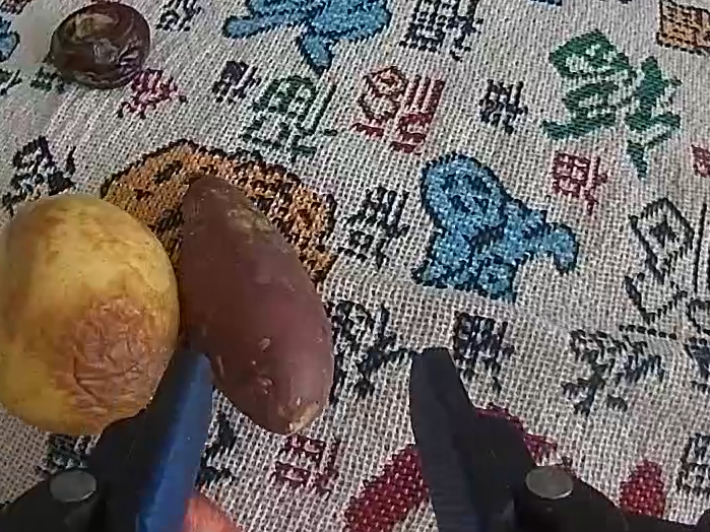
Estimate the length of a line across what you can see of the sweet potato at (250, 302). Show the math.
True size ≈ 3.8 cm
Endpoints: (187, 338), (307, 271)
Apparent size = sqrt((307 - 187)^2 + (338 - 271)^2) = 137 px
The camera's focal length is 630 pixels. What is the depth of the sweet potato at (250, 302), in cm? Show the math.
Distance from the camera = focal length * true size / apparent size = 630 * 3.8 / 137 = 17.5 cm
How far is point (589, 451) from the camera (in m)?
0.169
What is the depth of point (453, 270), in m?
0.203
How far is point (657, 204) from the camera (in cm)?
20.7
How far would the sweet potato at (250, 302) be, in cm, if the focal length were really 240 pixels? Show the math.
Distance from the camera = focal length * true size / apparent size = 240 * 3.8 / 137 = 6.7 cm
